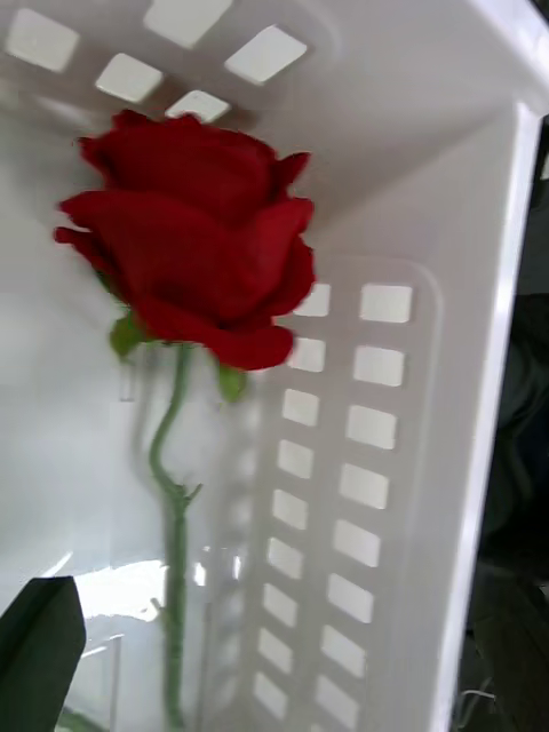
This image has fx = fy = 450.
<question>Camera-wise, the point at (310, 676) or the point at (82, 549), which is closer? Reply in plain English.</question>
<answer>The point at (82, 549) is the nearer one.</answer>
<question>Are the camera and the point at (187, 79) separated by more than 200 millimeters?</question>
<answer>No.</answer>
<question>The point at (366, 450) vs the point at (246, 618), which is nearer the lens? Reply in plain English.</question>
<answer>The point at (366, 450).</answer>
